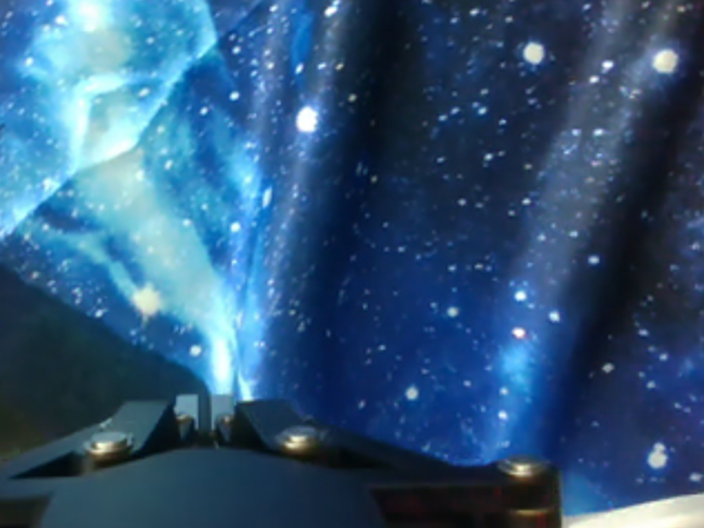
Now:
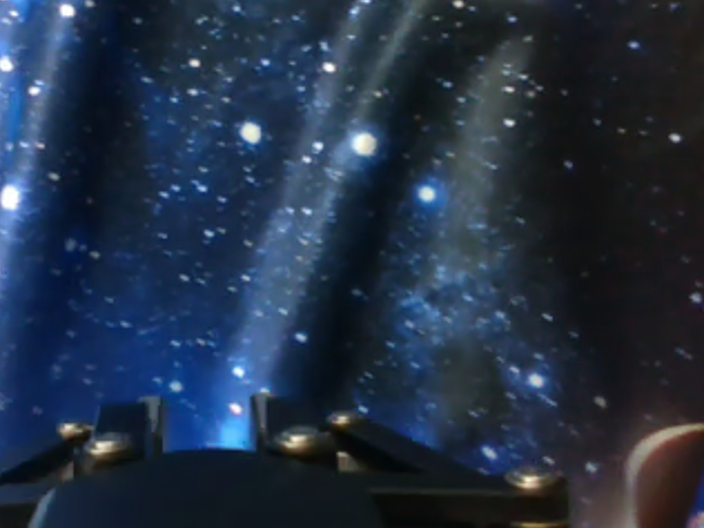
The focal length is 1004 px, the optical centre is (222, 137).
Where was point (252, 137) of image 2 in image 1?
[535, 57]
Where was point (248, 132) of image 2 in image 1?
[530, 53]
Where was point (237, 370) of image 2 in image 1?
[519, 295]
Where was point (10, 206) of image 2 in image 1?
[307, 127]
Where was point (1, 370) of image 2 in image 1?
[302, 292]
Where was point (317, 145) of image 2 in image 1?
[606, 65]
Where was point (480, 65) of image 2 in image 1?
out of view
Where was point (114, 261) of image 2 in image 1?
[391, 186]
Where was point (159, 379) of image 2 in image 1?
[435, 304]
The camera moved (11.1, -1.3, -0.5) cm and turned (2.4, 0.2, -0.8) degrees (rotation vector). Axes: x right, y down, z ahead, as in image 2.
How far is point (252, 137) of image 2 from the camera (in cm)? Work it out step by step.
In image 1: (535, 57)
Lens distortion: small
Without the rotation = (535, 57) rotated by (-2.4, -0.2, 0.8) degrees = (531, 104)
Disparity in x = 531 - 252 = 279 px
Pixels from centre = 531 - 222 = 309 px
Depth = (focal length × move right - pixels from centre × move ahead) / disparity = (1004 × 11.1 - 309 × (-0.5)) / 279 = (11144.4 - (-154.5)) / 279 = 11298.9 / 279 = 40.5 cm
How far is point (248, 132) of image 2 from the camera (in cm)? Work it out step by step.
In image 1: (530, 53)
Lens distortion: small
Without the rotation = (530, 53) rotated by (-2.4, -0.2, 0.8) degrees = (526, 100)
Disparity in x = 526 - 248 = 278 px
Pixels from centre = 526 - 222 = 304 px
Depth = (focal length × move right - pixels from centre × move ahead) / disparity = (1004 × 11.1 - 304 × (-0.5)) / 278 = (11144.4 - (-152)) / 278 = 11296.4 / 278 = 40.6 cm
